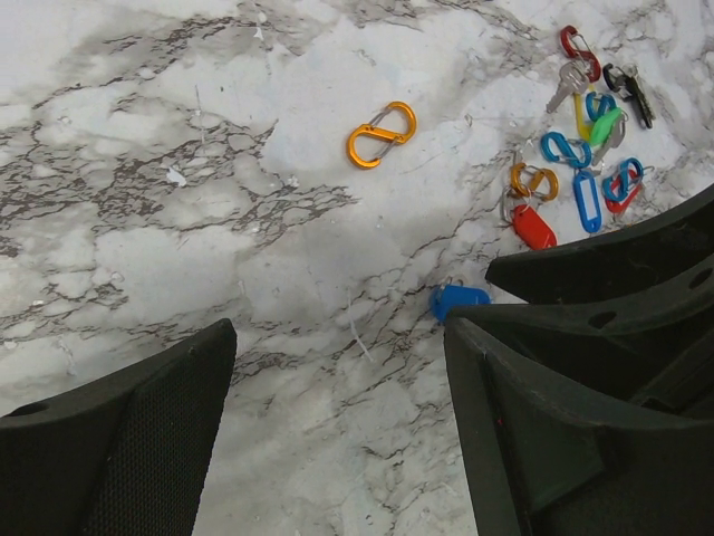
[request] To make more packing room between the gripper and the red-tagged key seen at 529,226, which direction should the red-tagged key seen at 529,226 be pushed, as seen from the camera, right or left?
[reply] right
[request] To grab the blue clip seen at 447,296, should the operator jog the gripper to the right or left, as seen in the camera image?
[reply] right
